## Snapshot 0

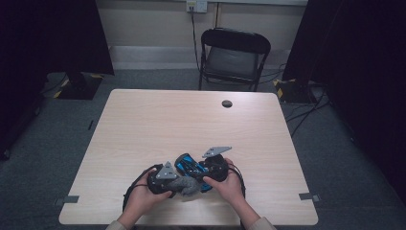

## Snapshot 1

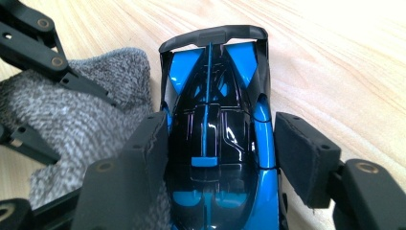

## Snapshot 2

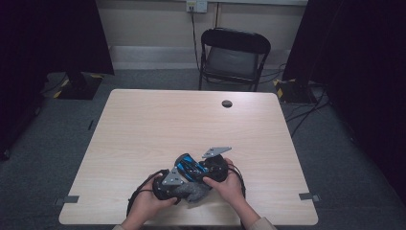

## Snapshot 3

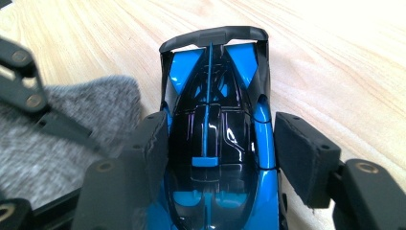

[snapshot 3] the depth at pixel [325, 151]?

0.062m

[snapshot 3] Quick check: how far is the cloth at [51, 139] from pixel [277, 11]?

0.188m

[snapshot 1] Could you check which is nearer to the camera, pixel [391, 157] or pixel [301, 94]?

Pixel [391, 157]

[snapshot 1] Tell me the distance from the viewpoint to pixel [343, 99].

0.126m

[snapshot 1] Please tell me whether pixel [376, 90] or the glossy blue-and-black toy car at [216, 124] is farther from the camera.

Pixel [376, 90]

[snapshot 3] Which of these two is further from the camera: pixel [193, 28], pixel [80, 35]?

Pixel [80, 35]

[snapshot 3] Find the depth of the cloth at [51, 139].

0.095m

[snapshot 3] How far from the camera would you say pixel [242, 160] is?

0.081m

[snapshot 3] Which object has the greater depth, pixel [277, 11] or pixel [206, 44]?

Pixel [277, 11]

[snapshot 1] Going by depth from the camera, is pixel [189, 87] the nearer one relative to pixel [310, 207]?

No

